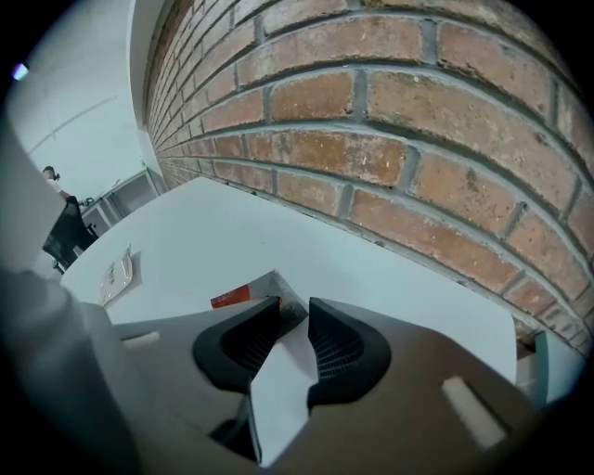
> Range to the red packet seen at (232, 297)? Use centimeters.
Depth: 11.4cm.
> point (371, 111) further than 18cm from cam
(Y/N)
N
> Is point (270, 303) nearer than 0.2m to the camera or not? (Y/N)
Y
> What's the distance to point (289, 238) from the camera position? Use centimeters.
About 17.6cm from the camera.
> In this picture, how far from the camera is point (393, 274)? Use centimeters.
Roughly 13.1cm from the viewpoint.
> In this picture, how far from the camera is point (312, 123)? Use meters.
Around 0.127m.
